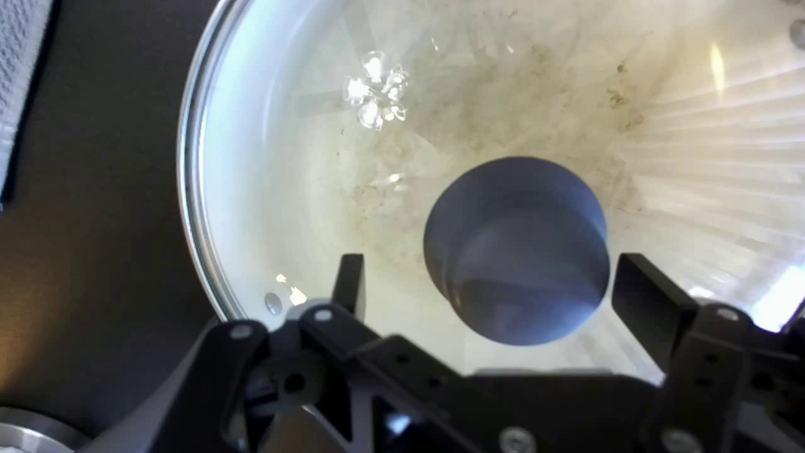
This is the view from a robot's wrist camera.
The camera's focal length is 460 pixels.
The width of the dark knob is 6.0 cm.
